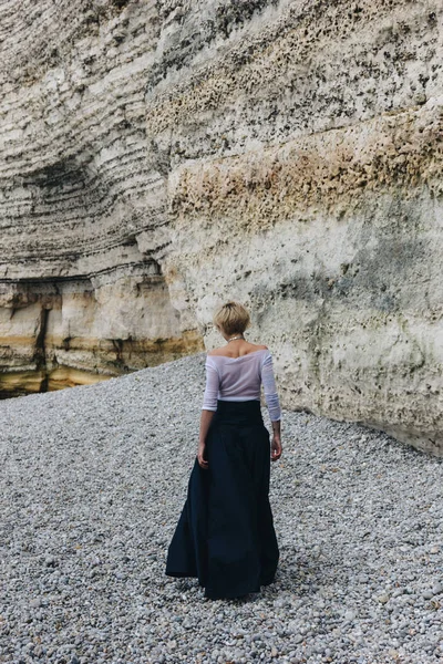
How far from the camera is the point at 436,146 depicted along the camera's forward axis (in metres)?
5.86

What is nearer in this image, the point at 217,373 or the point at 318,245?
the point at 217,373

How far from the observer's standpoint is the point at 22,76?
601 inches

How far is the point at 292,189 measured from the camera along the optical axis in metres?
7.46

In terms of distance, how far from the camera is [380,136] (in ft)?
20.9

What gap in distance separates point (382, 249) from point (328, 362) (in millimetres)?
1406

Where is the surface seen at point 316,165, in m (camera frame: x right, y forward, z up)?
(0.99, 7.12, 1.74)

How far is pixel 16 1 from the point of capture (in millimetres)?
15523

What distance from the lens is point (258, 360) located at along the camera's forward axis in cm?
414

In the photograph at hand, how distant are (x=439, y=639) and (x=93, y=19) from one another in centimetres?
1275

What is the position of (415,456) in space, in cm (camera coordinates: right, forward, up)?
(181, 636, -116)

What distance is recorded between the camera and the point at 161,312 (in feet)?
49.1

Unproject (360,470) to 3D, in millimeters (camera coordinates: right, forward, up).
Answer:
(1279, 6293, -1279)

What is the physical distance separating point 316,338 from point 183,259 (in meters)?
2.69

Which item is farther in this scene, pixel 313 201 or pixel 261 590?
pixel 313 201

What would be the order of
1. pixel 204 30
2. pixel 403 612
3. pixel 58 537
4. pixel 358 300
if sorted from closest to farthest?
pixel 403 612
pixel 58 537
pixel 358 300
pixel 204 30

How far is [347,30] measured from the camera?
6762 millimetres

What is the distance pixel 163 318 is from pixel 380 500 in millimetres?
9838

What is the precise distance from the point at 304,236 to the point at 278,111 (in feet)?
4.83

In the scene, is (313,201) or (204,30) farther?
(204,30)

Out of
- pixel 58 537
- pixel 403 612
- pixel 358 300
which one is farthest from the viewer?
pixel 358 300

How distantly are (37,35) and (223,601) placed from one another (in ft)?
45.6

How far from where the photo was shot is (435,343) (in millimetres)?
5984
